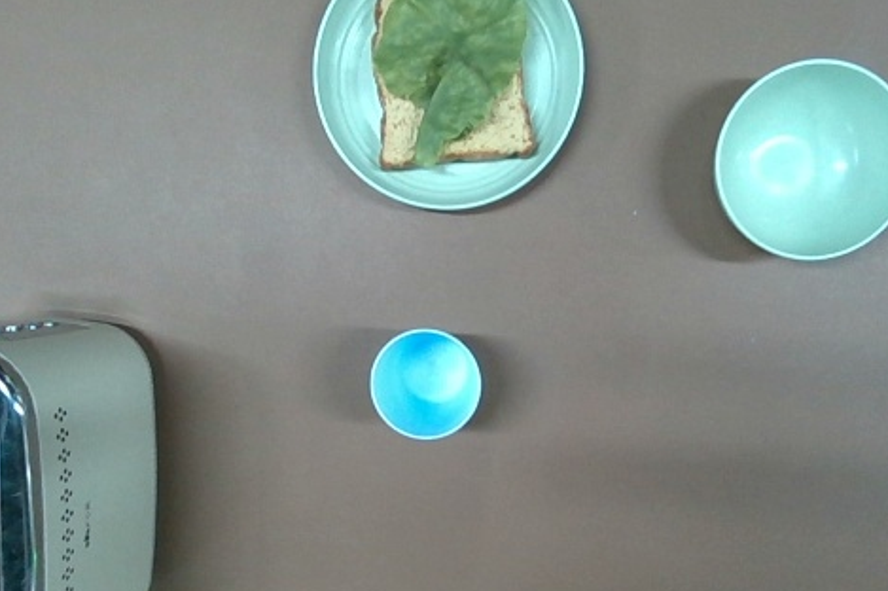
depth reading for the toaster at [16, 427]: 43.2 centimetres
the blue cup at [423, 374] to the toaster at [16, 427] dist: 28.4 centimetres
